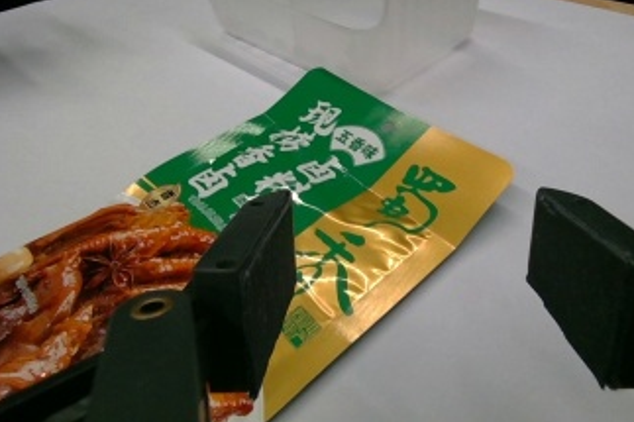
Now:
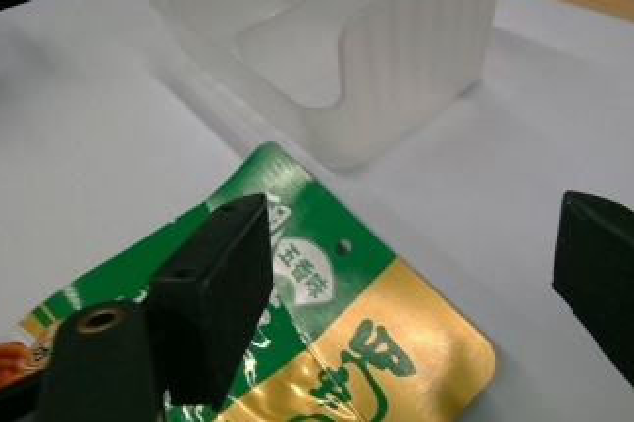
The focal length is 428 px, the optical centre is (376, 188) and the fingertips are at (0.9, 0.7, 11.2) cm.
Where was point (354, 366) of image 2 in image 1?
[408, 193]
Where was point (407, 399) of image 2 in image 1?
[451, 204]
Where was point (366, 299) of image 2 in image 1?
[410, 153]
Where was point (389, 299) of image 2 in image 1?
[430, 149]
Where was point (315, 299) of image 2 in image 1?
[370, 159]
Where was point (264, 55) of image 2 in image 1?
[311, 2]
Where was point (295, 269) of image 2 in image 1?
[351, 145]
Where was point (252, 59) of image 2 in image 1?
[300, 4]
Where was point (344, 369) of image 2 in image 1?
[400, 197]
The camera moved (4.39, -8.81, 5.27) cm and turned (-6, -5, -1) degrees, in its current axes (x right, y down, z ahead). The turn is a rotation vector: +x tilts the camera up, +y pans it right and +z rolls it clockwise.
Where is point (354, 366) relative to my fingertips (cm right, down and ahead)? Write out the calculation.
In image 1: (408, 193)
Lens distortion: small
Without the rotation = (408, 193) rotated by (6, 5, 1) degrees = (446, 149)
Shift in y = 149 - 366 = -217 px
Pixels from centre = 149 - 188 = -39 px
Depth = (focal length * move down - pixels from centre * move ahead) / shift = (428 * (-8.81) - (-39) * 5.27) / (-217) = (-3770.68 - (-205.53)) / (-217) = -3565.15 / (-217) = 16.4 cm
Right of the camera = (x - centre x) * depth / focal length = (354 - 376) * 16.4 / 428 = -0.8 cm
Down from the camera = (y - centre y) * depth / focal length = (366 - 188) * 16.4 / 428 = 6.8 cm
From the fingertips = (right, down, depth) - fingertips = (-0.8, 6.8, 16.4) - (0.9, 0.7, 11.2) = (-1.7, 6.1, 5.2) cm
If I closed now, would that point be between the fingertips? no
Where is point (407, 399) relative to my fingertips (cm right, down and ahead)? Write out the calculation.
In image 1: (451, 204)
Lens distortion: small
Without the rotation = (451, 204) rotated by (6, 5, 1) degrees = (490, 161)
Shift in y = 161 - 399 = -238 px
Pixels from centre = 161 - 188 = -27 px
Depth = (focal length * move down - pixels from centre * move ahead) / shift = (428 * (-8.81) - (-27) * 5.27) / (-238) = (-3770.68 - (-142.29)) / (-238) = -3628.39 / (-238) = 15.2 cm
Right of the camera = (x - centre x) * depth / focal length = (407 - 376) * 15.2 / 428 = 1.1 cm
Down from the camera = (y - centre y) * depth / focal length = (399 - 188) * 15.2 / 428 = 7.5 cm
From the fingertips = (right, down, depth) - fingertips = (1.1, 7.5, 15.2) - (0.9, 0.7, 11.2) = (0.2, 6.8, 4.0) cm
If I closed now, would that point be between the fingertips? no
